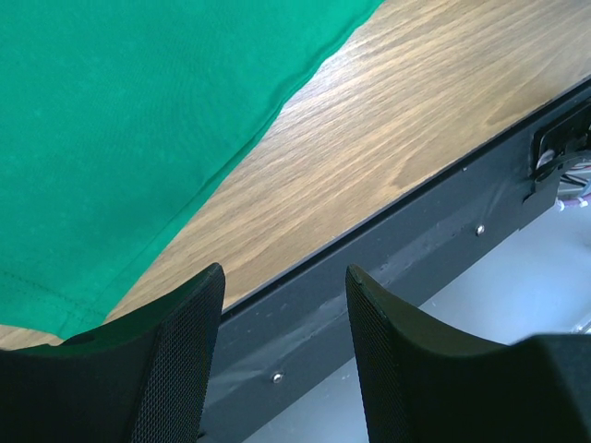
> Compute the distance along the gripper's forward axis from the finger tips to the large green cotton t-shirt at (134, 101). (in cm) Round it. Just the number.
7
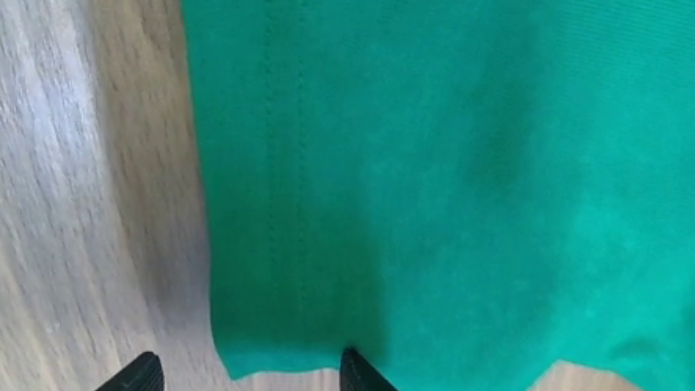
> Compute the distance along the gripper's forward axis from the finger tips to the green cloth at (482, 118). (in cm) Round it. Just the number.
3
